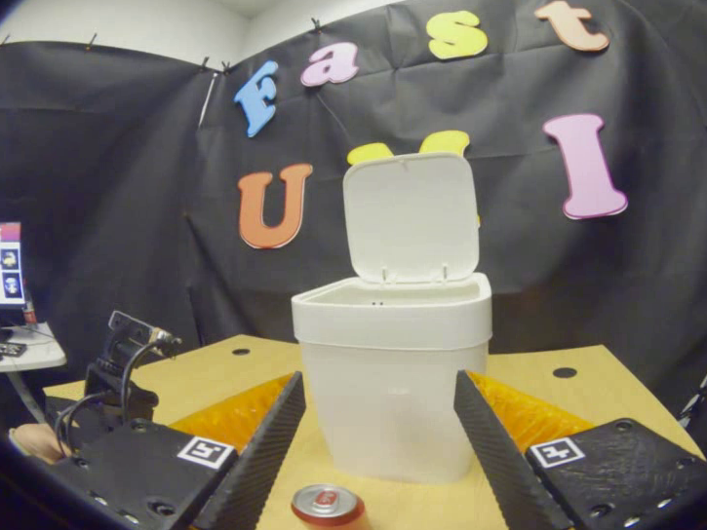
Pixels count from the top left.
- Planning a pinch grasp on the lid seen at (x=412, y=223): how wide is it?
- 18.9 cm
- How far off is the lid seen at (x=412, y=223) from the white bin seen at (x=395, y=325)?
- 22.0 cm
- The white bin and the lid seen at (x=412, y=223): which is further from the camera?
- the lid
